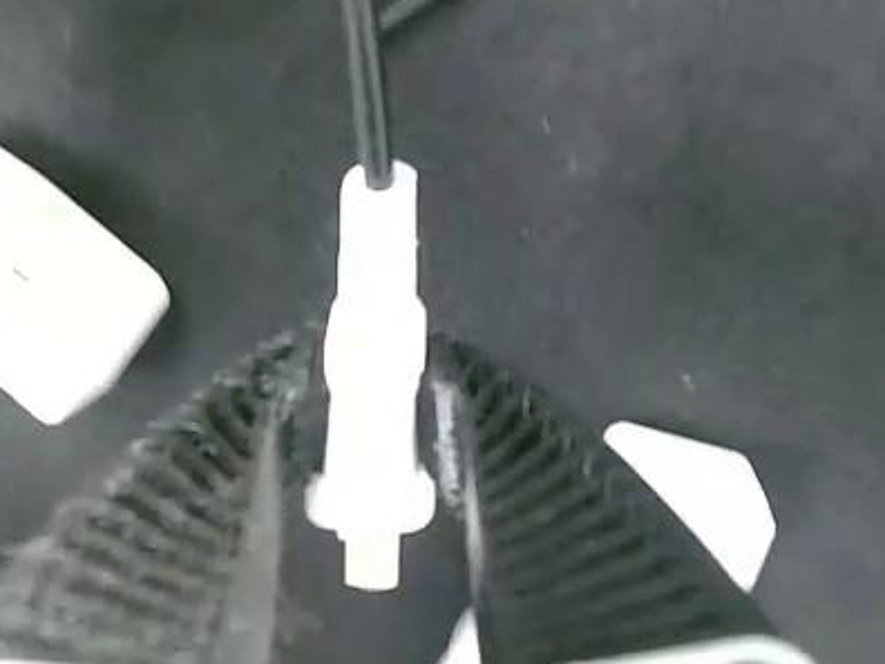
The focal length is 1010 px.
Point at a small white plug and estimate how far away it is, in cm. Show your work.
Pixel: (376, 497)
Edge pixels: (372, 191), (372, 589)
Span in the image = 589 - 191 = 398 px
Physical span: about 4.9 cm
Distance from the camera = focal length * physical span / span in the image = 1010 * 4.9 / 398 = 12.4 cm
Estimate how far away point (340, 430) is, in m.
0.122
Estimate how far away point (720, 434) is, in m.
0.198
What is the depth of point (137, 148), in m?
0.193
